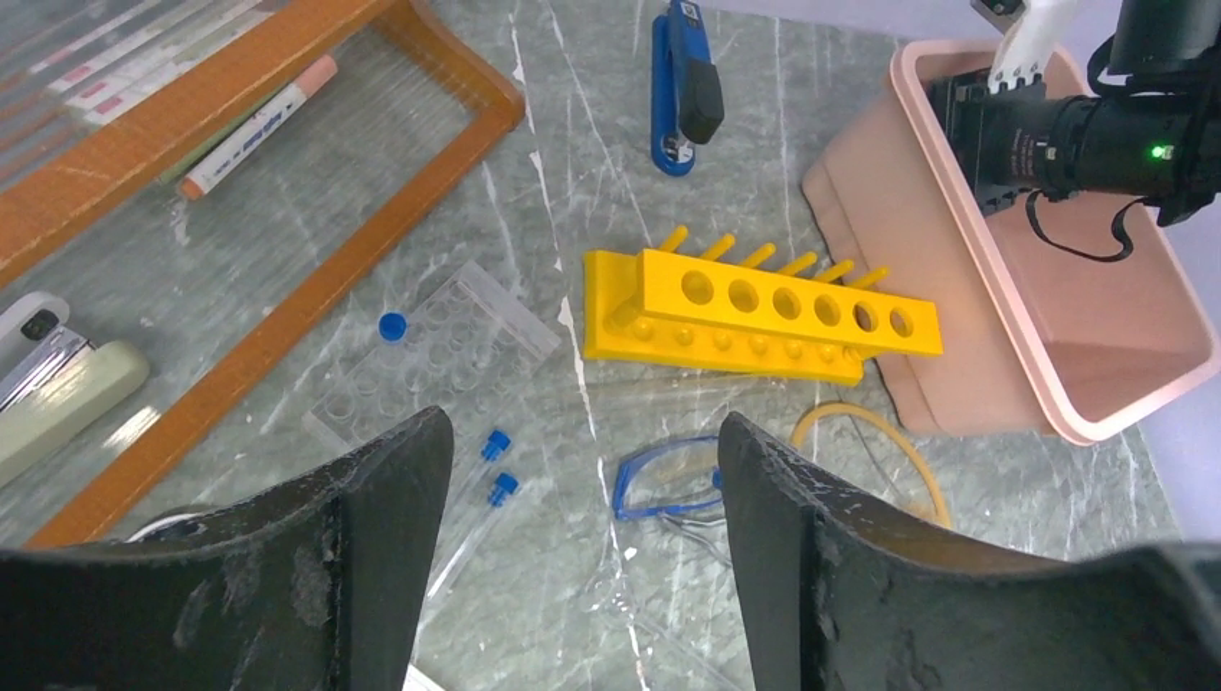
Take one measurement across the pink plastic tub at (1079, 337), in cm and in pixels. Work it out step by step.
True size ≈ 27.4 cm
Opposite edges: (893, 61), (1092, 441)
Size in the image = √((1092 − 893)² + (441 − 61)²) = 429 px
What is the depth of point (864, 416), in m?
0.494
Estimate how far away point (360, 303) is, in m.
0.381
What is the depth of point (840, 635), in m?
0.071
